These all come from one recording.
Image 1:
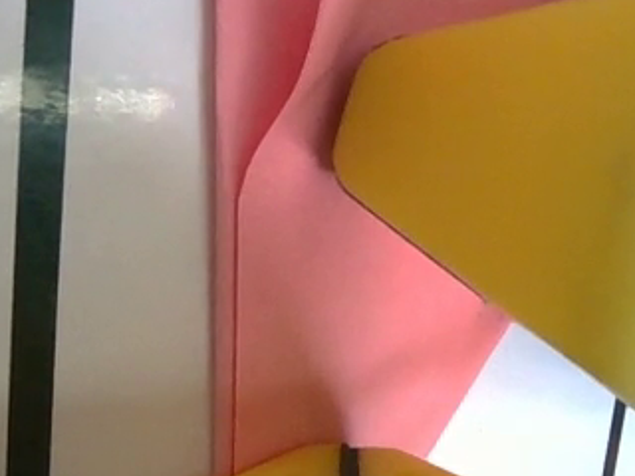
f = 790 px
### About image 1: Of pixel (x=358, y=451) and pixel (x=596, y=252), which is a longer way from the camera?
pixel (x=358, y=451)

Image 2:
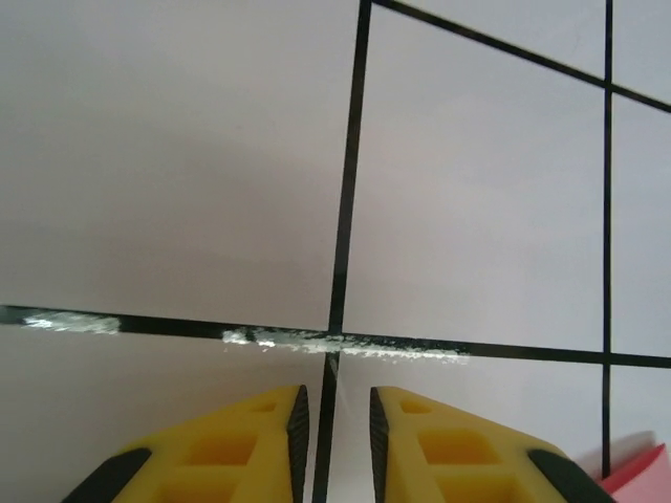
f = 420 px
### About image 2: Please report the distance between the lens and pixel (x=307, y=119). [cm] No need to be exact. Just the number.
11

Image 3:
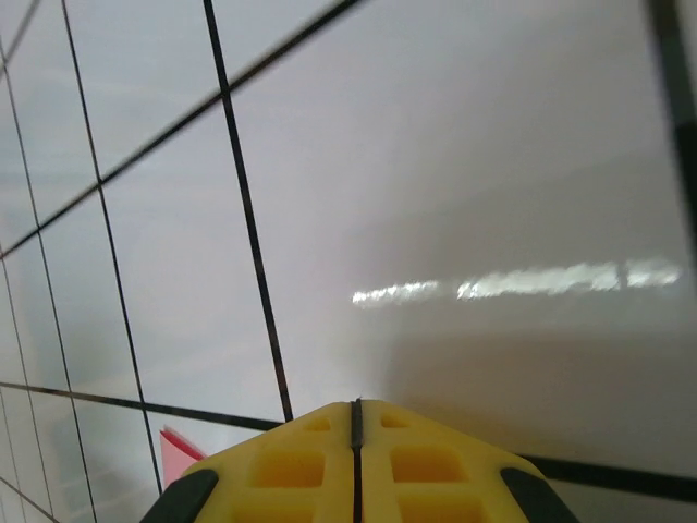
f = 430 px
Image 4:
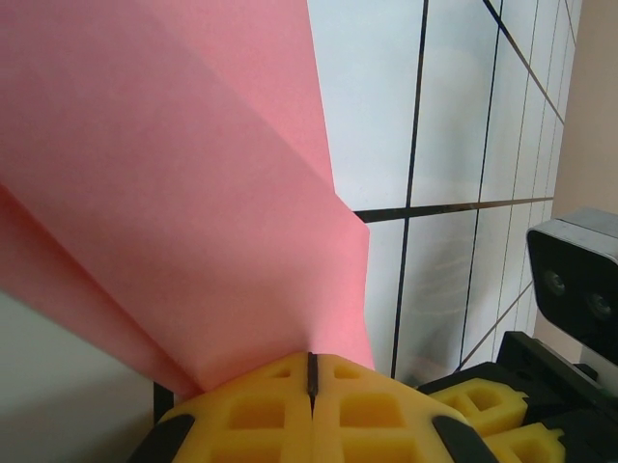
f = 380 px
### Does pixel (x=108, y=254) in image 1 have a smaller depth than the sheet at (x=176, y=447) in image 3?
yes

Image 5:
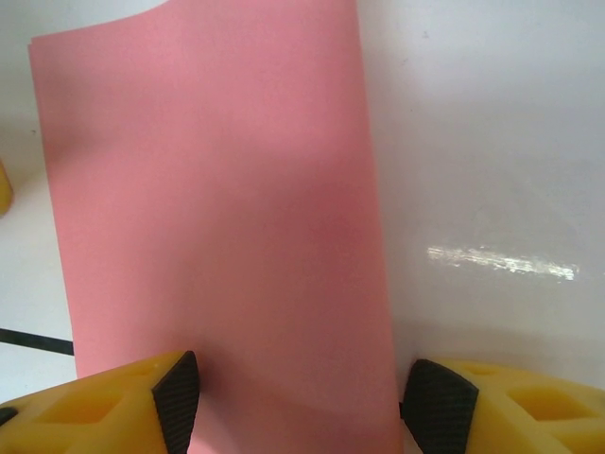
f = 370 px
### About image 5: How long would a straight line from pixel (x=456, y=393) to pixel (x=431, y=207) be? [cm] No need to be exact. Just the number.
4

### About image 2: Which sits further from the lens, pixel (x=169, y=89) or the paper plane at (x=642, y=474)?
paper plane at (x=642, y=474)

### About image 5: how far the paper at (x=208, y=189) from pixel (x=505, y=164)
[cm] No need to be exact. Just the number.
6

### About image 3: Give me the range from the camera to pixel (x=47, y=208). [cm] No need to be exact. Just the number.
24

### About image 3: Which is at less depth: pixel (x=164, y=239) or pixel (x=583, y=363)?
pixel (x=583, y=363)

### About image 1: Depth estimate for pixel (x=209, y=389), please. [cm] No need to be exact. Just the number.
8

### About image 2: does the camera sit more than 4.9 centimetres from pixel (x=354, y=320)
yes

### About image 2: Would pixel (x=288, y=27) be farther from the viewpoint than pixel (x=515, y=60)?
no

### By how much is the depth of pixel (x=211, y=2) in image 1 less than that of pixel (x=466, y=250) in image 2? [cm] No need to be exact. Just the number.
5

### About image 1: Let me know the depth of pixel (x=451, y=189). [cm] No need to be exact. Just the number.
7

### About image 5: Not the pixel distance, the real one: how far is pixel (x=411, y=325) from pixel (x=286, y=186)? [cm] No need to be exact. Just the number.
4

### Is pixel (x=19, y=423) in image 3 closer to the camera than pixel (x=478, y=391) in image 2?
no

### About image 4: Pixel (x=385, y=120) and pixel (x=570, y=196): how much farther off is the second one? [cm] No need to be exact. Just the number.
45

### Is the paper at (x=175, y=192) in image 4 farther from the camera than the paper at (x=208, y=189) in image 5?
no

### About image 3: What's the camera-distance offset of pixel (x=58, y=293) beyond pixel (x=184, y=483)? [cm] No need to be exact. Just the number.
18

